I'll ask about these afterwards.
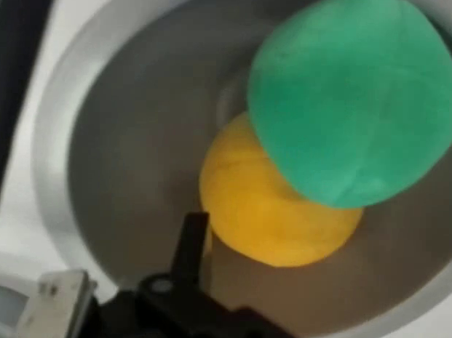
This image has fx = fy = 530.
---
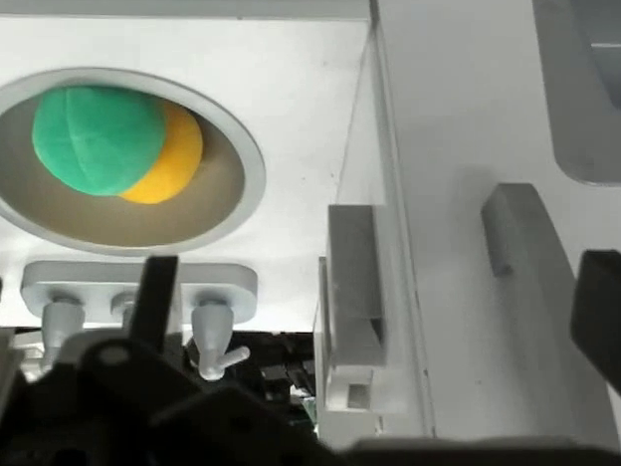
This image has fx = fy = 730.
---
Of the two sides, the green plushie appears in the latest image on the left.
